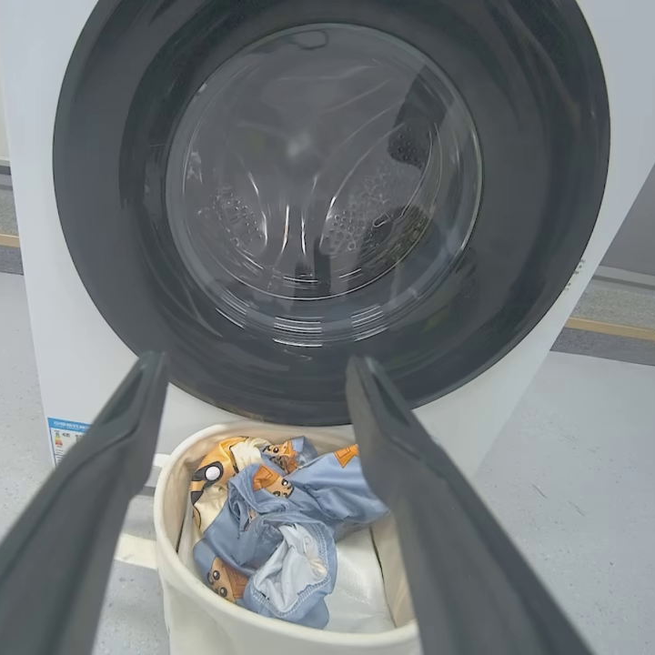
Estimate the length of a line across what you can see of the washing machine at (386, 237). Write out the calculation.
Real span ≈ 61.0 cm
Endpoints: (19, 237), (613, 237)
Span in the image = 613 − 19 = 594 px
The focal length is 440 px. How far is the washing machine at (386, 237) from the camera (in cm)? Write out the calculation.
Depth = focal length × real span ÷ span in the image = 440 × 61.0 ÷ 594 = 45.2 cm
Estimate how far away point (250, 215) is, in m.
0.469
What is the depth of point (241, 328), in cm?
50.3
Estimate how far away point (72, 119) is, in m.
0.367
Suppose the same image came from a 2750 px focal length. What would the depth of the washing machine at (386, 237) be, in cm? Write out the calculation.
Depth = focal length × real span ÷ span in the image = 2750 × 61.0 ÷ 594 = 282.4 cm
